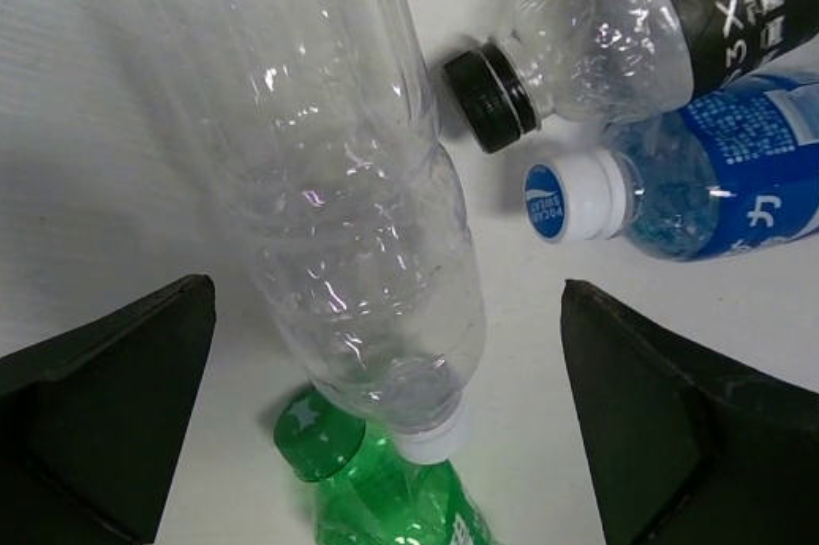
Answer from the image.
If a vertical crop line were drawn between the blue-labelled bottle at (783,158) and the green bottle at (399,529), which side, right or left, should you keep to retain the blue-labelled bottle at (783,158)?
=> right
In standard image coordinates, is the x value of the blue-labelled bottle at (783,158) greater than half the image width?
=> yes
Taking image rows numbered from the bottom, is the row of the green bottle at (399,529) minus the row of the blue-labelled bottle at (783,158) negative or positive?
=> negative
